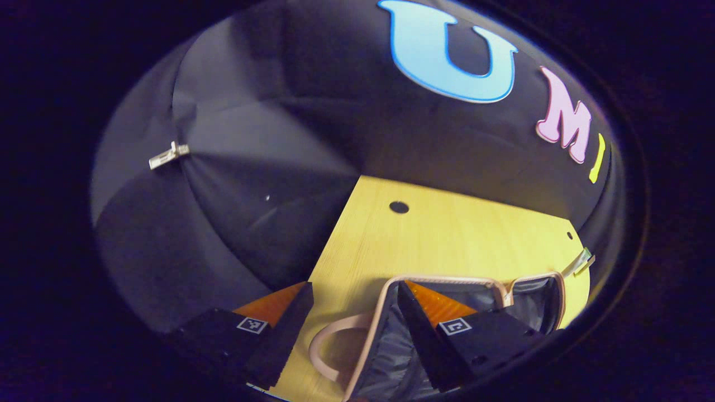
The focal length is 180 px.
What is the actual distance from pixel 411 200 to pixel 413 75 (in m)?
0.360

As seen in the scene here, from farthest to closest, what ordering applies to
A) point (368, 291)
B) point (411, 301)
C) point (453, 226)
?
point (453, 226) → point (368, 291) → point (411, 301)

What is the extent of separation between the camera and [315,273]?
308mm

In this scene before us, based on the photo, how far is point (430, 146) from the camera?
394mm

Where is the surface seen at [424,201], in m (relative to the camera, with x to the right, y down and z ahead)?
(0.184, -0.007, 0.484)

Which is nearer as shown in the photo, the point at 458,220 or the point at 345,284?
the point at 345,284

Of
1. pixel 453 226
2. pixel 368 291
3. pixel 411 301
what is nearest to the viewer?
pixel 411 301

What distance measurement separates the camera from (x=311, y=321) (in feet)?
0.743

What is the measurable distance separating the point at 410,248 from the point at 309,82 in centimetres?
47.9

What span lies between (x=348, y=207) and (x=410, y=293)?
13.94 inches

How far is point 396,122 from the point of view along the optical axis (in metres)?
0.367

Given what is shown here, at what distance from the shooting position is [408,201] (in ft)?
1.588

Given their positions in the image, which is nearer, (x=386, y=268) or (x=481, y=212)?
(x=386, y=268)

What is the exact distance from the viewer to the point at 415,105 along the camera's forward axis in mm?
319

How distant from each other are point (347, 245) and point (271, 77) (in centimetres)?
48.7

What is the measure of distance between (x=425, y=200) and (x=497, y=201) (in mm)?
261

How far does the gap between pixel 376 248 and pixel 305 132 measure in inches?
14.70

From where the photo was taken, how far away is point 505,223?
1.334ft

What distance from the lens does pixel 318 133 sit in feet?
1.451

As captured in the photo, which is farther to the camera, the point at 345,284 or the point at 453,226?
the point at 453,226

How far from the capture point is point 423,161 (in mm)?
441

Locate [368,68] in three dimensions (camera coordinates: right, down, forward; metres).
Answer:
(0.019, -0.305, 0.265)

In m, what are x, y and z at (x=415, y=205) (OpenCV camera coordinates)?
(0.154, 0.005, 0.471)
